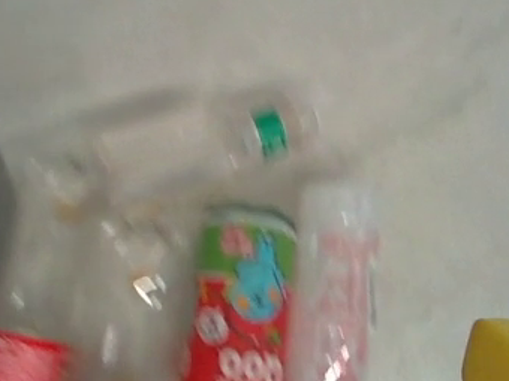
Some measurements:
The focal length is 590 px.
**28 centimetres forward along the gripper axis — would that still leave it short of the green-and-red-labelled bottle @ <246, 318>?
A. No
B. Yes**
A

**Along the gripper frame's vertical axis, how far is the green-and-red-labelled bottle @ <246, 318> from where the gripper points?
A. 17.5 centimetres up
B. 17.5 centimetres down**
B

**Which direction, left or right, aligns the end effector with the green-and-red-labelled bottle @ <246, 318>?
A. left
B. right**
B

